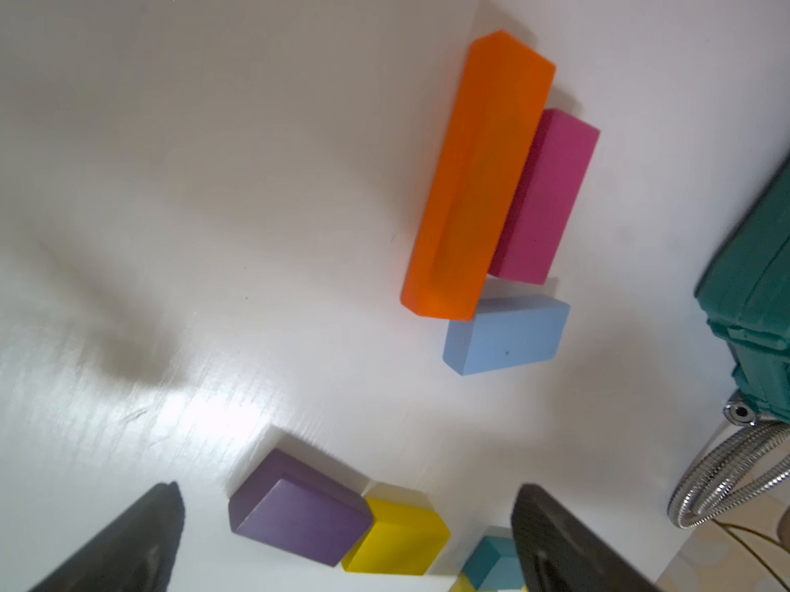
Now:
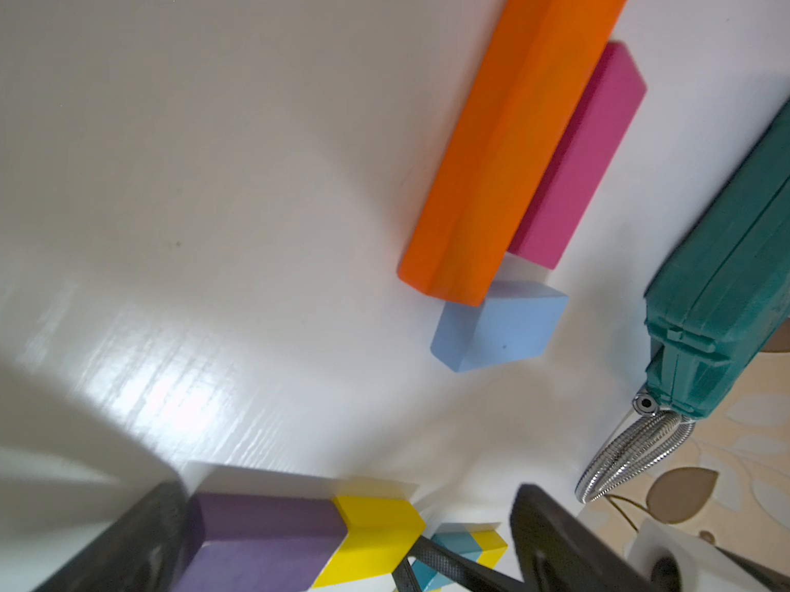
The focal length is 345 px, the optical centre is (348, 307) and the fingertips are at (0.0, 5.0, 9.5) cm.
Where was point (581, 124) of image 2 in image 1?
[536, 174]
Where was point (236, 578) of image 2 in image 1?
[292, 524]
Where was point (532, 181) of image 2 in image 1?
[497, 223]
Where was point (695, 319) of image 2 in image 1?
[751, 315]
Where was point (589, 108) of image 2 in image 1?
[540, 161]
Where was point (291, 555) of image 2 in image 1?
[333, 520]
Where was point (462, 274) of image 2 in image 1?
[448, 295]
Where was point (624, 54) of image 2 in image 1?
[564, 115]
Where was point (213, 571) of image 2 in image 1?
[278, 510]
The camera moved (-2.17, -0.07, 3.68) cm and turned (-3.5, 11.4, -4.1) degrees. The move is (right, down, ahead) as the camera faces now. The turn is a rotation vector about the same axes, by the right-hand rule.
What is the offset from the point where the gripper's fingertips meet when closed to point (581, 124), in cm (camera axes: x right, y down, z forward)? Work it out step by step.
Same point in image 1: (536, 174)
Lens distortion: small
Corrected for the turn = (536, 174) rotated by (3.5, -11.4, 4.1) degrees = (467, 172)
Shift in x = 467 - 581 = -114 px
Pixels from centre = 467 - 348 = 119 px
Depth = (focal length * move right - pixels from centre * move ahead) / shift = (345 * (-2.17) - 119 * 3.68) / (-114) = (-748.65 - 437.92) / (-114) = -1186.57 / (-114) = 10.4 cm
Right of the camera ≈ 7.1 cm
Down from the camera ≈ -5.2 cm
Offset = (right, down, depth) - fingertips = (7.1, -5.2, 10.4) - (0.0, 5.0, 9.5) = (7.1, -10.2, 0.9) cm
Is that point where the fingertips would close? no
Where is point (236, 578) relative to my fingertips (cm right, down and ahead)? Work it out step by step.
Same point in image 1: (292, 524)
Lens distortion: small
Corrected for the turn = (292, 524) rotated by (3.5, -11.4, 4.1) degrees = (206, 500)
Shift in y = 500 - 578 = -78 px
Pixels from centre = 500 - 307 = 193 px
Depth = (focal length * move down - pixels from centre * move ahead) / shift = (345 * (-0.07) - 193 * 3.68) / (-78) = (-24.15 - 710.24) / (-78) = -734.39 / (-78) = 9.4 cm
Right of the camera ≈ -3.1 cm
Down from the camera ≈ 7.0 cm
Offset = (right, down, depth) - fingertips = (-3.1, 7.0, 9.4) - (0.0, 5.0, 9.5) = (-3.1, 2.0, -0.1) cm
Is that point where the fingertips would close? maybe
